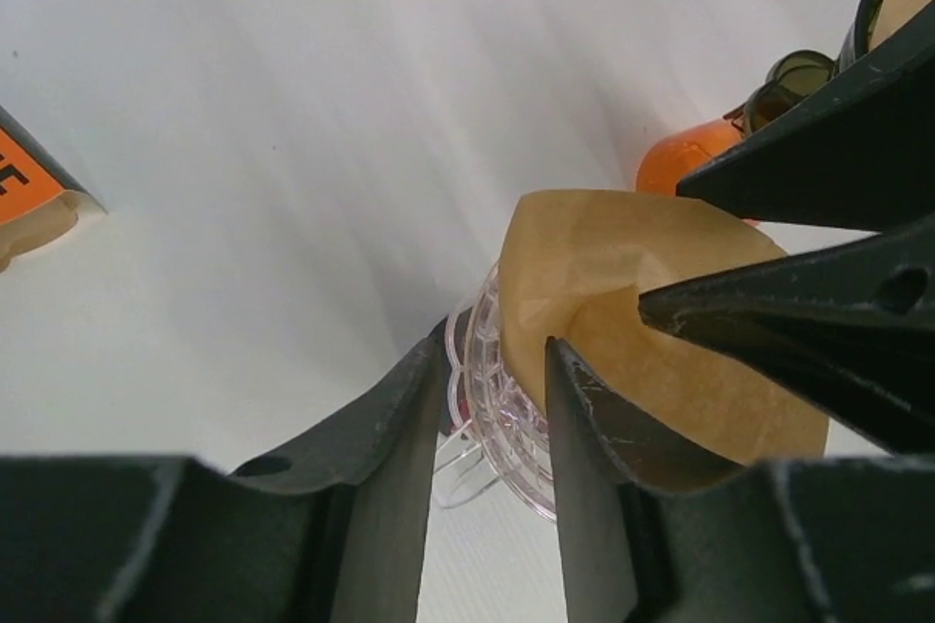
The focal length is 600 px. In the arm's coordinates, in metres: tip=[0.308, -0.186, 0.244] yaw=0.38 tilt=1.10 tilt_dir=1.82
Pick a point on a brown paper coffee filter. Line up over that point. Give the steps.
Brown paper coffee filter: at (583, 252)
Spot straight below the gripper: (491, 351)
Offset right in the picture ≈ 0.026 m
Offset up in the picture ≈ 0.028 m
Picture right, in the arm's axes = (cos(yaw), sin(yaw)) = (cos(0.38), sin(0.38)) = (0.929, 0.371)
Picture up, in the arm's axes = (-sin(yaw), cos(yaw)) = (-0.371, 0.929)
Move = offset right × picture right + offset up × picture up = 0.026 × (0.929, 0.371) + 0.028 × (-0.371, 0.929) = (0.014, 0.036) m
Target = tip + move = (0.308, -0.186) + (0.014, 0.036) = (0.322, -0.150) m
Length of the move = √(0.014² + 0.036²) = 0.039 m
Lined up already (within 0.02 m)? 0.039 ≥ 0.02, so no
